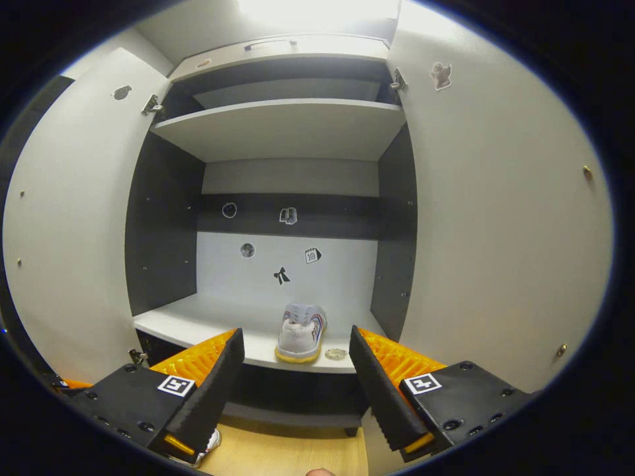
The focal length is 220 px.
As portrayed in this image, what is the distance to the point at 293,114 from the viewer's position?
0.29m

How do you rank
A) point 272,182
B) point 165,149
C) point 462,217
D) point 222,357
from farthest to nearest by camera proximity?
point 272,182
point 165,149
point 462,217
point 222,357

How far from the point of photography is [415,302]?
0.23 metres

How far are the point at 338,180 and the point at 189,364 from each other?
0.51 metres

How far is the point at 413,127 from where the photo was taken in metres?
0.24

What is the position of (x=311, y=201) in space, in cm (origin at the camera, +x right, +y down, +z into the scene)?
(-1.3, -10.2, 50.8)

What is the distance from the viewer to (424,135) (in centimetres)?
21.1

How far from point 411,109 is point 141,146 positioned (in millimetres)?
452

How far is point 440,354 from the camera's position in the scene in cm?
15.1

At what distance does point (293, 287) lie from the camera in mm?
508

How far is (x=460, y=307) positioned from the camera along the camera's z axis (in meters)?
0.14

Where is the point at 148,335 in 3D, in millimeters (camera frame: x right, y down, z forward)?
(-334, 224, 276)

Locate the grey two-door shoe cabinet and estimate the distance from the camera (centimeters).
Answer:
(295, 132), 35.9 centimeters

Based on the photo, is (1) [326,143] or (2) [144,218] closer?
(2) [144,218]

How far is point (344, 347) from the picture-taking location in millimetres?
309

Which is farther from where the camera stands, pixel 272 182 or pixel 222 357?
pixel 272 182

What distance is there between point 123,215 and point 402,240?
0.48 m

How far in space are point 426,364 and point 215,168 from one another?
0.62 meters
